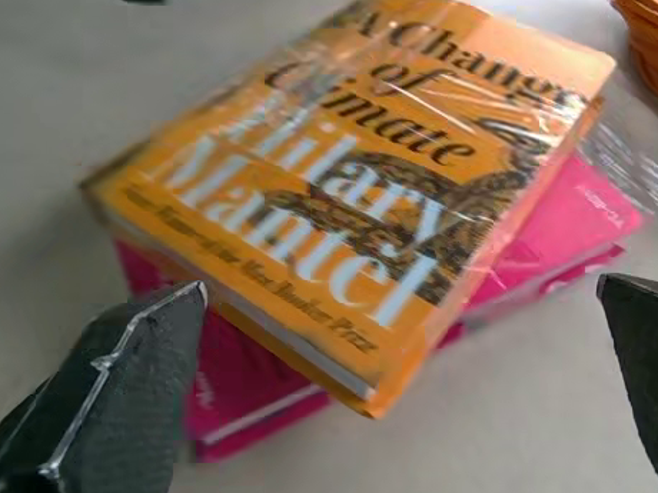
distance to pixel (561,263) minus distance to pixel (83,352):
152 mm
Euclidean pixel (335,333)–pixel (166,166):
96 mm
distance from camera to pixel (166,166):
213 mm
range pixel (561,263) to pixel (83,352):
197 mm
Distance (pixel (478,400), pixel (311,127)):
127 mm
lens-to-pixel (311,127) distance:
221 mm
